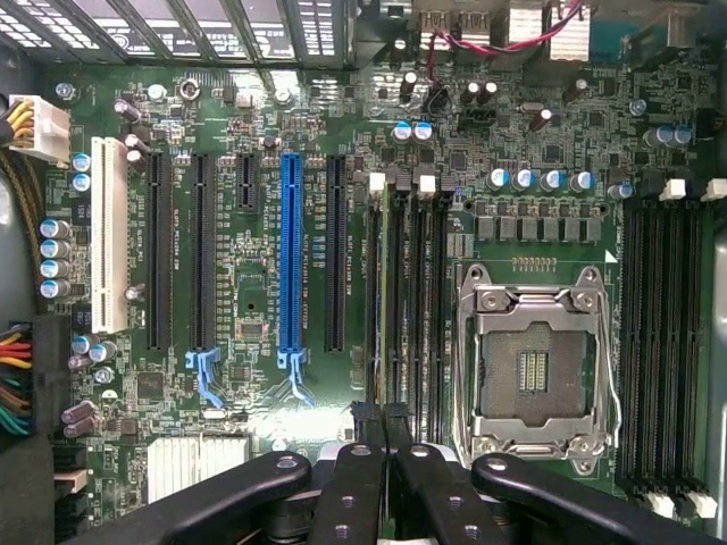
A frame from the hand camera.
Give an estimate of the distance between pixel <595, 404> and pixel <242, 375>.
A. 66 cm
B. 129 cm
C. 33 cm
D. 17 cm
D
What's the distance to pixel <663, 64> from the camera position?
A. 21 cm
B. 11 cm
A
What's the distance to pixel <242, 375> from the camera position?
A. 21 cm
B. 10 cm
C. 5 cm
A
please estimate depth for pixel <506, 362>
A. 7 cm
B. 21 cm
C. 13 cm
B
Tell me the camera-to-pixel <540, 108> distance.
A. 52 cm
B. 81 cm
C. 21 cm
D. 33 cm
C
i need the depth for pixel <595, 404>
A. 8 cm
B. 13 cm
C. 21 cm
C
